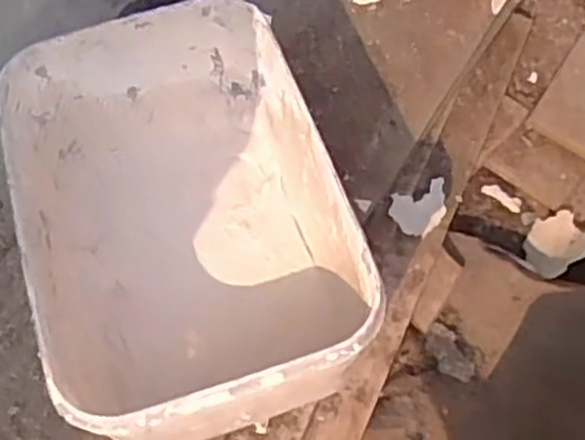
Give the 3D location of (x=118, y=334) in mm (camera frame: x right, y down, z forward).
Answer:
(-85, 56, 395)

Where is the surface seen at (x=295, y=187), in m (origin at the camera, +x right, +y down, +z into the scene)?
(0.001, -0.017, 0.422)

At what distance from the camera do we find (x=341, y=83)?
0.48 m

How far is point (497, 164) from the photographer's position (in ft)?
1.80

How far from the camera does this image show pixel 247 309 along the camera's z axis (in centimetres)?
40.3

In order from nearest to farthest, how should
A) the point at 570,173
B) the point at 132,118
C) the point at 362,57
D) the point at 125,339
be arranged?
the point at 125,339, the point at 132,118, the point at 362,57, the point at 570,173

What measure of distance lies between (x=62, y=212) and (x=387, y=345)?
0.618ft

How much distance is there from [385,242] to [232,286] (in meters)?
0.10

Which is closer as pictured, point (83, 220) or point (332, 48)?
point (83, 220)

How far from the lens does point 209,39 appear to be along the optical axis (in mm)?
416

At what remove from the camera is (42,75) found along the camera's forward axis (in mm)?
398

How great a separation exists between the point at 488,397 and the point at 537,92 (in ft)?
0.77

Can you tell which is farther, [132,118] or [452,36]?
[452,36]

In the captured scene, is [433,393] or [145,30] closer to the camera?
[145,30]

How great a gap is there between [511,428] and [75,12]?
0.36m

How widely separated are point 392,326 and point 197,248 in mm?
116

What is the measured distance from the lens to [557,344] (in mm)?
461

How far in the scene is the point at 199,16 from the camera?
0.40 metres

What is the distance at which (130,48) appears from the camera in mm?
405

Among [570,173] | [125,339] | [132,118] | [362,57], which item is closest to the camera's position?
[125,339]

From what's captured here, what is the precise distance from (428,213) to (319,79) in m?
0.10

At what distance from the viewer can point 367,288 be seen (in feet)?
1.08

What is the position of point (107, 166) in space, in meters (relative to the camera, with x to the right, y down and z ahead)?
(-0.103, -0.030, 0.446)
